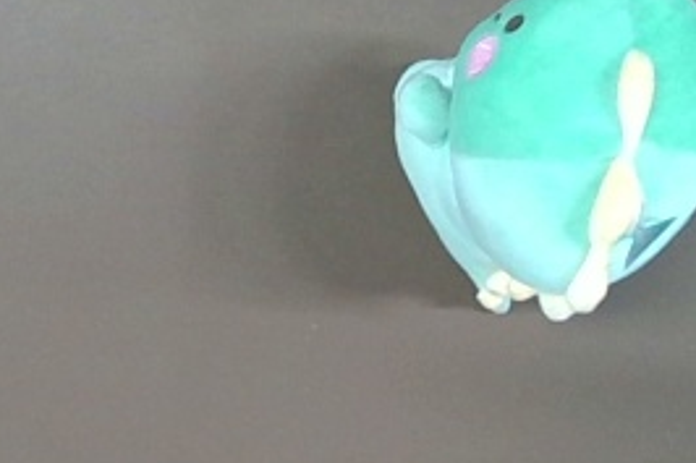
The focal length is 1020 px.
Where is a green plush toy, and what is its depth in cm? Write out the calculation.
Location: (561, 147)
Edge pixels: (497, 13), (656, 253)
Apparent size = √((656 - 497)² + (253 - 13)²) = 288 px
Actual size ≈ 10.7 cm
Depth = focal length × actual size / apparent size = 1020 × 10.7 / 288 = 37.9 cm
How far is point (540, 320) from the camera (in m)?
0.546
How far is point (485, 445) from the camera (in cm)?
56.1
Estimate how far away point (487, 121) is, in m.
0.374
